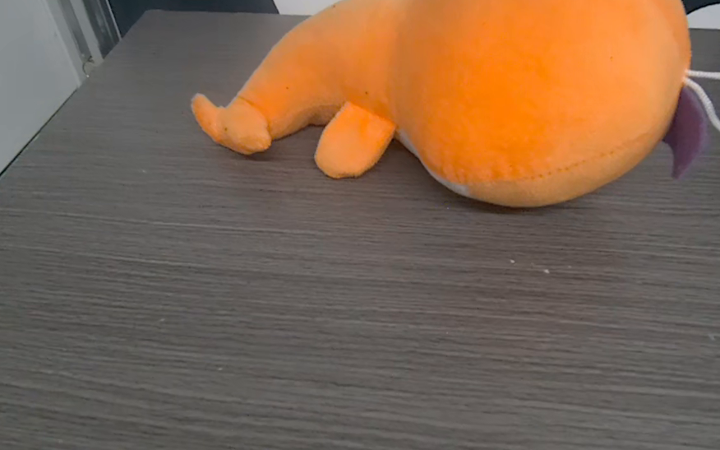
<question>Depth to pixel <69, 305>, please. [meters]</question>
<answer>0.233</answer>
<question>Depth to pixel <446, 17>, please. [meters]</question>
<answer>0.222</answer>
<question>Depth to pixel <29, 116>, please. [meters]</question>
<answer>0.387</answer>
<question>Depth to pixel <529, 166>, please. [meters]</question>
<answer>0.219</answer>
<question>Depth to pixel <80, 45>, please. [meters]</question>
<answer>0.428</answer>
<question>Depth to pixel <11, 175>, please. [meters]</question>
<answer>0.321</answer>
